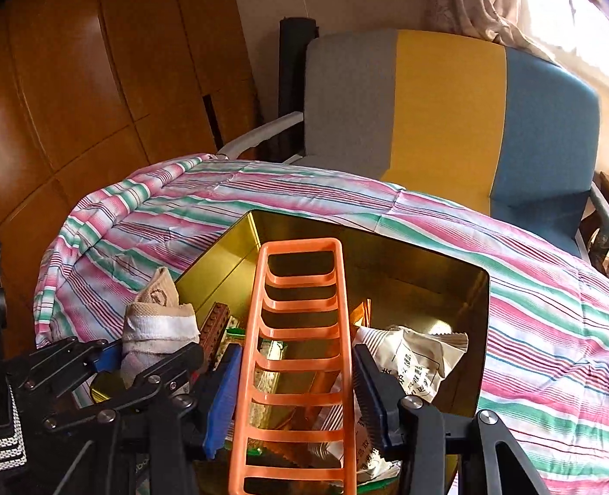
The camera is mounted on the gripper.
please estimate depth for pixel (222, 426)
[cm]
7.0 centimeters

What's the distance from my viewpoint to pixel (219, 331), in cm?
22.7 centimeters

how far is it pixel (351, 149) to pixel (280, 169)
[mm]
537 millimeters

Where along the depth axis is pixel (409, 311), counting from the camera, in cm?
24.1 centimeters

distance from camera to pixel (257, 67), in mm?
1249 millimeters

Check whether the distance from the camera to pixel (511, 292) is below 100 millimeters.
No

